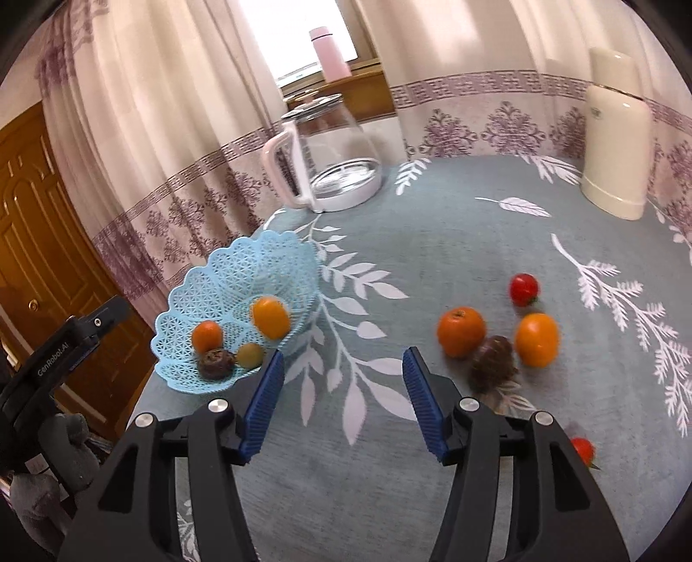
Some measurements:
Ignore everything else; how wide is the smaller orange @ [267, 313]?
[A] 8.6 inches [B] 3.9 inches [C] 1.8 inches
[C] 1.8 inches
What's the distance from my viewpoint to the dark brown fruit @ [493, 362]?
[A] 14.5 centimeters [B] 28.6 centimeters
[A] 14.5 centimeters
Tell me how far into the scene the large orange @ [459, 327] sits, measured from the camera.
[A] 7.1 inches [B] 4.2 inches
[A] 7.1 inches
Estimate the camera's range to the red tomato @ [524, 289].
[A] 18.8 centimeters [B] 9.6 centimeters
[A] 18.8 centimeters
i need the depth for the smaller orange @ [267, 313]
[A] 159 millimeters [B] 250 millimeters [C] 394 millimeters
[B] 250 millimeters
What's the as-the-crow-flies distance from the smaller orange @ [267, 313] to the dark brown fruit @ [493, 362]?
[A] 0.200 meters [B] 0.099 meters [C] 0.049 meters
[A] 0.200 meters
